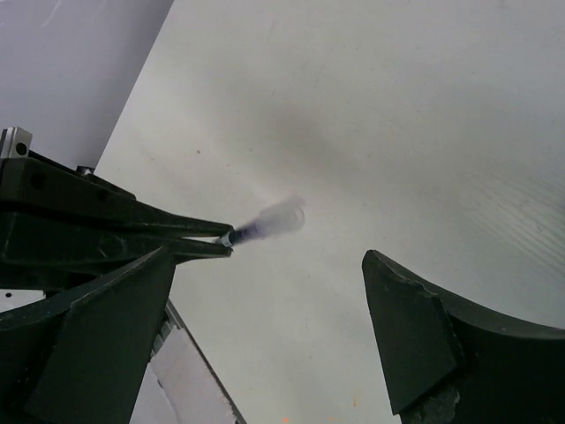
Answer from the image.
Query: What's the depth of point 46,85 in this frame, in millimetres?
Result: 609
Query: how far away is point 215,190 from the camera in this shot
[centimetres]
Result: 50.1
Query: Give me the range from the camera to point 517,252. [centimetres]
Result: 28.7
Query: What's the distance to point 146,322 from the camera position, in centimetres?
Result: 12.0
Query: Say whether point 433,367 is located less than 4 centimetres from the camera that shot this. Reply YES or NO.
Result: NO
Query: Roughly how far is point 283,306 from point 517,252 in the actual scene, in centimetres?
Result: 24.8
